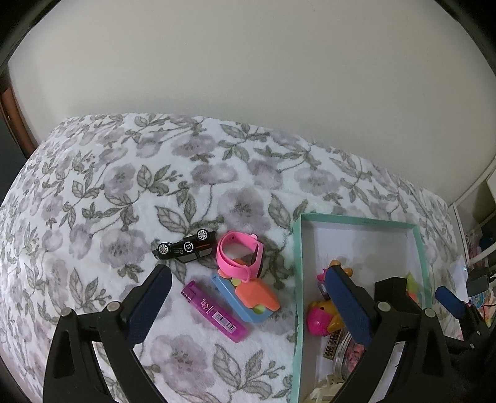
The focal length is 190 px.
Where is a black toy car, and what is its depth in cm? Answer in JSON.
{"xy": [185, 246], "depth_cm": 18.4}
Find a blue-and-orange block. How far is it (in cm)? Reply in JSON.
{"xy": [249, 295], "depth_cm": 17.3}
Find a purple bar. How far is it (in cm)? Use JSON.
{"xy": [214, 312], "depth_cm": 17.0}
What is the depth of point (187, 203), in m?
0.240
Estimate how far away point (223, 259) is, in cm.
17.5
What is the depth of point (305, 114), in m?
0.312
